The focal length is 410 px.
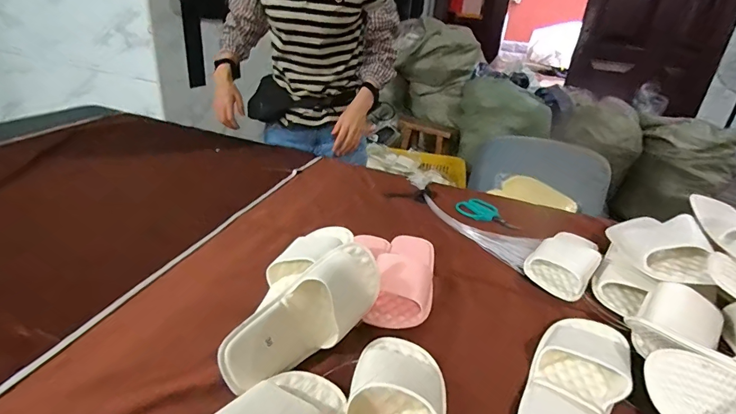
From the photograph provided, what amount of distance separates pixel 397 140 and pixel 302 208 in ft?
6.246

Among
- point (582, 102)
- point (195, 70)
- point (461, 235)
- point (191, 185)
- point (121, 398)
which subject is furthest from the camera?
point (582, 102)

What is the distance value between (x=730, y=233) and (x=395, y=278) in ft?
1.601

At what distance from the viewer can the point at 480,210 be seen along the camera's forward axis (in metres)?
0.893

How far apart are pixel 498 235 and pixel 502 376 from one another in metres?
0.367

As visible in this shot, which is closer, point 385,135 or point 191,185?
point 191,185

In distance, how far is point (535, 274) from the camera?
0.679 metres

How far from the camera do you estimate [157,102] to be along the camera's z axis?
5.624ft

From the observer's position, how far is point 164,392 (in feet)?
1.460

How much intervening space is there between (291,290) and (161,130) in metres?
0.994

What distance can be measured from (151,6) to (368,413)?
5.376ft

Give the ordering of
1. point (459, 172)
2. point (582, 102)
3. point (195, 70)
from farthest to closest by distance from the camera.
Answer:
point (582, 102) → point (459, 172) → point (195, 70)

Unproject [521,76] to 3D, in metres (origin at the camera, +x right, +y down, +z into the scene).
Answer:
(0.925, -0.787, 2.437)

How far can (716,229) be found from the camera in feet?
2.001

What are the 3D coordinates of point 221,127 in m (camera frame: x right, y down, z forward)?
(-0.548, -0.298, 1.525)

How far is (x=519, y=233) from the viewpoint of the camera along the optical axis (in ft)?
2.686

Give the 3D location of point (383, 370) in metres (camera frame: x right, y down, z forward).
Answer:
(0.019, 0.188, 0.473)

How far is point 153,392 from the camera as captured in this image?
1.453ft

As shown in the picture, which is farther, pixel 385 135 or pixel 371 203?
pixel 385 135

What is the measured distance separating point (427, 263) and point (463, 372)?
9.01 inches

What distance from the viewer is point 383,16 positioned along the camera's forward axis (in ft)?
3.722

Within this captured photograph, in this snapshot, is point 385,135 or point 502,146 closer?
point 502,146

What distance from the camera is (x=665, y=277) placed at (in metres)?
0.576
